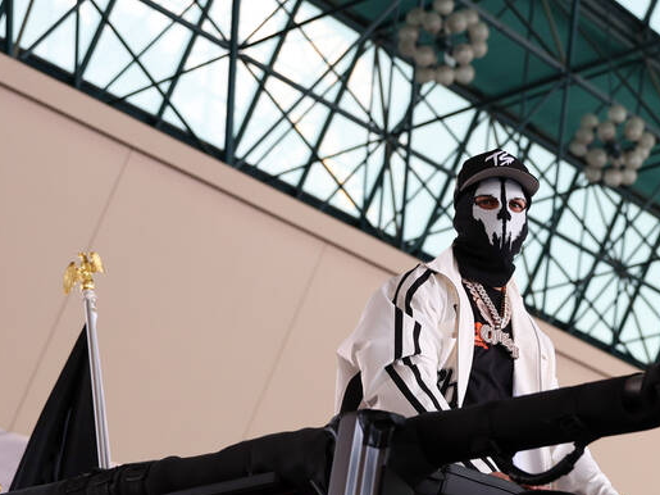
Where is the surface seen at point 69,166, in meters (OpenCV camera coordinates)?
(-2.14, -0.67, 12.46)

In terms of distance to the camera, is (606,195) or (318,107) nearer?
(318,107)

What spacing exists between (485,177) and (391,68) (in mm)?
16829

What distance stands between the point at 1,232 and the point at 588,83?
10.6 m

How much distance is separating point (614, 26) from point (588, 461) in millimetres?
17261

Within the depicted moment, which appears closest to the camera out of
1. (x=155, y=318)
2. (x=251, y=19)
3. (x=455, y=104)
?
(x=155, y=318)

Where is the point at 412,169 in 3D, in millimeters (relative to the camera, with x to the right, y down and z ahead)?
(1212, -1140, 22001)

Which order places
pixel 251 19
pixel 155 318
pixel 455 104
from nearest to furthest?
pixel 155 318, pixel 251 19, pixel 455 104

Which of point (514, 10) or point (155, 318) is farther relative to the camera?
point (514, 10)

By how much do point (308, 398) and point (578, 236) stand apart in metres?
11.6

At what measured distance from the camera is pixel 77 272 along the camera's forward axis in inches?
295

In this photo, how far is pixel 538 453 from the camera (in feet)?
12.1

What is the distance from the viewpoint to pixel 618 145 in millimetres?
15220

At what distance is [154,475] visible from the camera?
2915 mm

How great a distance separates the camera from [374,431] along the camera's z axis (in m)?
2.57

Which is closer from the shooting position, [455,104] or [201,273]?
[201,273]

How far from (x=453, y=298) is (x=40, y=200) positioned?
29.4ft

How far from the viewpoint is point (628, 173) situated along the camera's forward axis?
50.3ft

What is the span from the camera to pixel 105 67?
669 inches

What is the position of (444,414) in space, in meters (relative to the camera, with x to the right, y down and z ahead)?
(0.20, 0.29, 2.58)

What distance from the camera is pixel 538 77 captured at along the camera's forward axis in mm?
21395

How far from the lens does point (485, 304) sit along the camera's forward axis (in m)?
3.95

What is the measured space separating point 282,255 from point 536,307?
10732 millimetres
